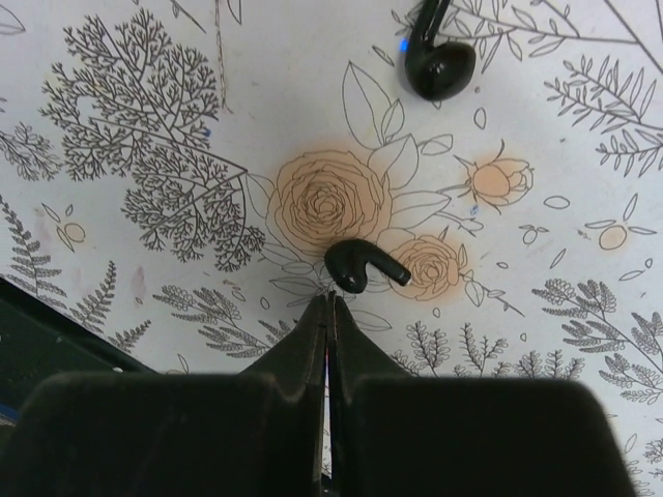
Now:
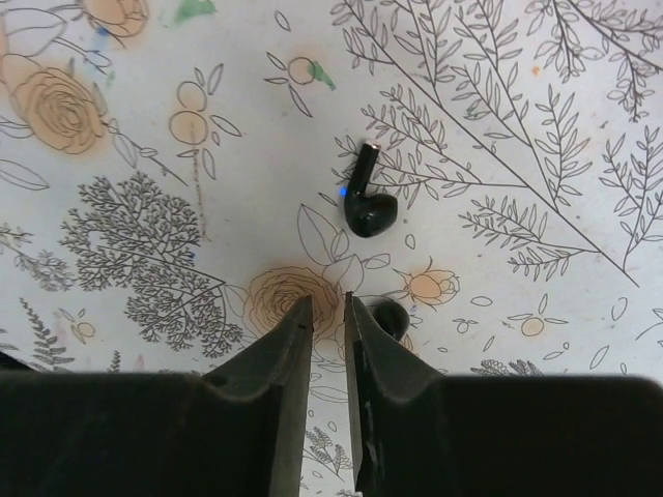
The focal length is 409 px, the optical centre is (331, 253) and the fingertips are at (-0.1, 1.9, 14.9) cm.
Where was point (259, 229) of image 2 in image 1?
[293, 97]
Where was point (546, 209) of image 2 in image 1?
[656, 76]
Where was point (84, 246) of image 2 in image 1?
[72, 118]
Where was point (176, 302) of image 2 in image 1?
[186, 197]
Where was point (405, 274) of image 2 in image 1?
[469, 164]
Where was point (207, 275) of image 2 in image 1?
[225, 161]
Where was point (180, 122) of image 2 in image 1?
out of view
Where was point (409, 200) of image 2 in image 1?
[485, 60]
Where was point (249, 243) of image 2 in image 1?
[279, 117]
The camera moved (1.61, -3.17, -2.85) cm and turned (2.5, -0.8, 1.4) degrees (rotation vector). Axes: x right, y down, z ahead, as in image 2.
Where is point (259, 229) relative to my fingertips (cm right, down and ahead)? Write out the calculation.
In image 1: (293, 97)
Lens distortion: small
Without the rotation = (293, 97) rotated by (-2.5, 0.8, -1.4) degrees = (296, 118)
Parallax in y = 118 − 229 = -111 px
Pixels from centre = 118 − 253 = -135 px
Depth = (focal length × move down − pixels from centre × move ahead) / parallax = (409 × (-3.17) − (-135) × (-2.85)) / (-111) = (-1296.53 − 384.75) / (-111) = -1681.28 / (-111) = 15.1 cm
Right of the camera = (x − centre x) × depth / focal length = (259 − 331) × 15.1 / 409 = -2.7 cm
Down from the camera = (y − centre y) × depth / focal length = (229 − 253) × 15.1 / 409 = -0.9 cm
Offset = (right, down, depth) − fingertips = (-2.7, -0.9, 15.1) − (-0.1, 1.9, 14.9) = (-2.6, -2.8, 0.2) cm
Between the fingers? no
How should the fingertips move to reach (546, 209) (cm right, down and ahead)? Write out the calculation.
In image 1: (656, 76)
Lens distortion: small
Without the rotation = (656, 76) rotated by (-2.5, 0.8, -1.4) degrees = (655, 87)
Parallax in y = 87 − 209 = -122 px
Pixels from centre = 87 − 253 = -166 px
Depth = (focal length × move down − pixels from centre × move ahead) / parallax = (409 × (-3.17) − (-166) × (-2.85)) / (-122) = (-1296.53 − 473.1) / (-122) = -1769.63 / (-122) = 14.5 cm
Right of the camera = (x − centre x) × depth / focal length = (546 − 331) × 14.5 / 409 = 7.6 cm
Down from the camera = (y − centre y) × depth / focal length = (209 − 253) × 14.5 / 409 = -1.6 cm
Offset = (right, down, depth) − fingertips = (7.6, -1.6, 14.5) − (-0.1, 1.9, 14.9) = (7.7, -3.5, -0.4) cm
Between the fingers? no
